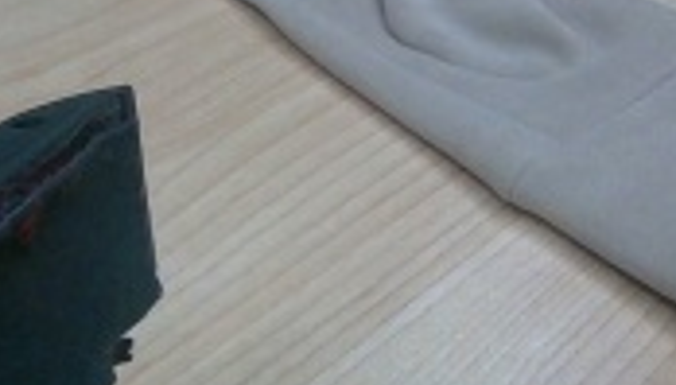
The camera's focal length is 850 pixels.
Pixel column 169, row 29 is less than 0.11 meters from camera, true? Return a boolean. False
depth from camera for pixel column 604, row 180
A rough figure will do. 19 centimeters.
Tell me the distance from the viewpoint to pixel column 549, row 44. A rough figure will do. 24 centimeters.
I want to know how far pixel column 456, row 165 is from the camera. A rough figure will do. 20 centimeters.
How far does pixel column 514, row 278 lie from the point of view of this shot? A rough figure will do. 17 centimeters.
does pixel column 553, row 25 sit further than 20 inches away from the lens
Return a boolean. False
